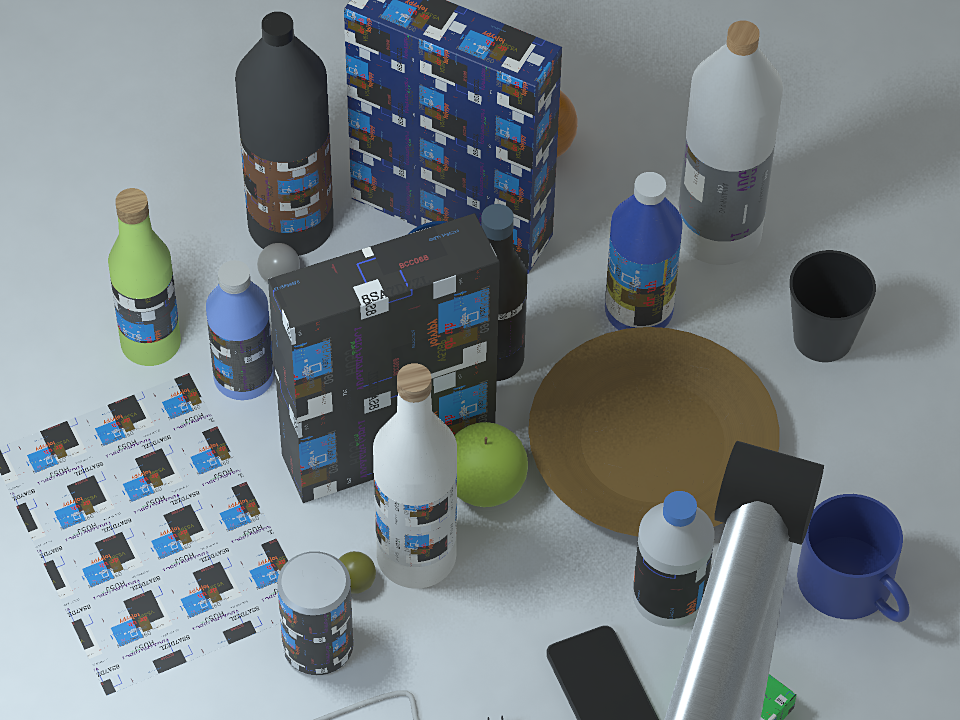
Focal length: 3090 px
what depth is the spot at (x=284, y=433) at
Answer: 2.94 meters
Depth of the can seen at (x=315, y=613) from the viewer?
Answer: 2.77 meters
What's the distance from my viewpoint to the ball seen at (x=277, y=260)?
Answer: 3.08 meters
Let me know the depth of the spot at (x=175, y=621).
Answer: 2.90 meters
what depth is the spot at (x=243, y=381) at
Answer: 3.01 meters
